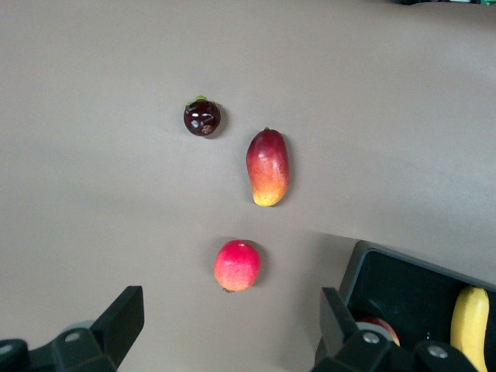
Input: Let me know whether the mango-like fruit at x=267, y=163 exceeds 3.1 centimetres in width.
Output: yes
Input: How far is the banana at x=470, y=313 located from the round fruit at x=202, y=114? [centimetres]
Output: 49.5
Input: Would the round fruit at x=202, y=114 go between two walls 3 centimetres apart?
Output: no
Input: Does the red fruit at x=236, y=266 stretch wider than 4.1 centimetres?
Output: yes
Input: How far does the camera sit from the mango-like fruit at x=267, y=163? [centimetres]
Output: 45.8
